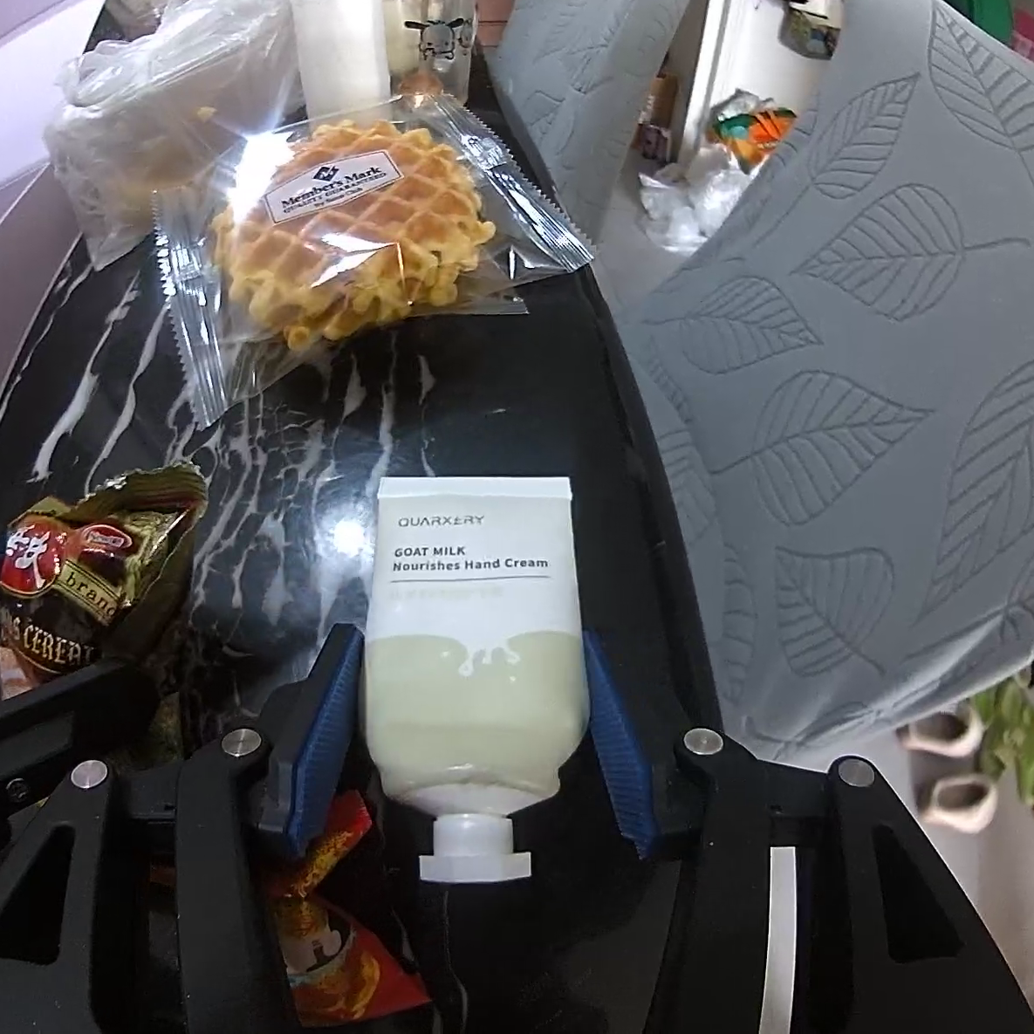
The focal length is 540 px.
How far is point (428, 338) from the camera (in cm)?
18.0
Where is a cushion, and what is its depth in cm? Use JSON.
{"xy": [921, 389], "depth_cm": 22.4}
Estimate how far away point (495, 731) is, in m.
0.095
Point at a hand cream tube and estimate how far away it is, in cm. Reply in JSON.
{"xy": [475, 642], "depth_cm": 11.2}
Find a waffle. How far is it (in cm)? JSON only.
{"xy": [353, 228], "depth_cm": 13.6}
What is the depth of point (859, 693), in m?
0.244
